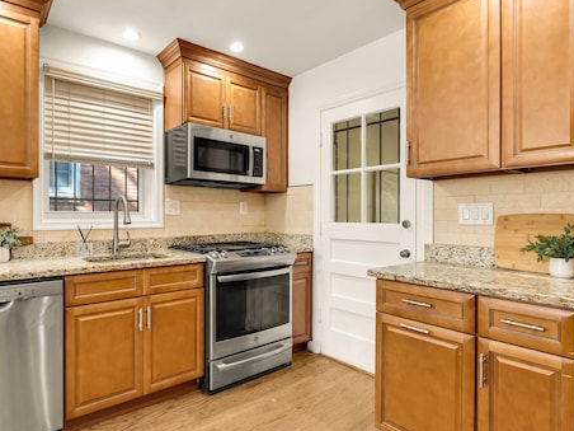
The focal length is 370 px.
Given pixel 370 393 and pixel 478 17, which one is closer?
pixel 478 17

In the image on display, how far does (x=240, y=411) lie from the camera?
229cm

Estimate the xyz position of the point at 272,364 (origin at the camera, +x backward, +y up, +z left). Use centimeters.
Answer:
(-286, -115, 12)

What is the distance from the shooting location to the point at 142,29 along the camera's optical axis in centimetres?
253

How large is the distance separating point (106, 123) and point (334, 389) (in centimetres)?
258

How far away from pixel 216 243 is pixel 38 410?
175 centimetres

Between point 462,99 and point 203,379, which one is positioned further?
point 203,379

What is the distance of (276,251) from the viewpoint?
2.90 meters

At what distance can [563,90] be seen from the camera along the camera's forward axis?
173cm

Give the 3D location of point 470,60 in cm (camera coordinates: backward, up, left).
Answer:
(-198, 79, -92)

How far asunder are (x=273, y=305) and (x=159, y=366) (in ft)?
3.19

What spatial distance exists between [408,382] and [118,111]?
266 cm

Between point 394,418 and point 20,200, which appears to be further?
point 20,200

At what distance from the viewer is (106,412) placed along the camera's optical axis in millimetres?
2123

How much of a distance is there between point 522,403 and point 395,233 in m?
1.39

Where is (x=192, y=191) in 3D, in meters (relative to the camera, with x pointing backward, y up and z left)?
(-3.19, 0.21, 0.84)

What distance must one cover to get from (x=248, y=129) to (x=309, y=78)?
0.74 metres

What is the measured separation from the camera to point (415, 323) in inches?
70.6

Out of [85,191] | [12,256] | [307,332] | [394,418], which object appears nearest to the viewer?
[394,418]

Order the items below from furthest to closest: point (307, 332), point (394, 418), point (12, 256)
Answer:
point (307, 332)
point (12, 256)
point (394, 418)

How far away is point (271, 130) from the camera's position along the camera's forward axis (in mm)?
3425

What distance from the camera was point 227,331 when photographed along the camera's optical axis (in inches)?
102

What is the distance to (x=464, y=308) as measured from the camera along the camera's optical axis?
1641mm
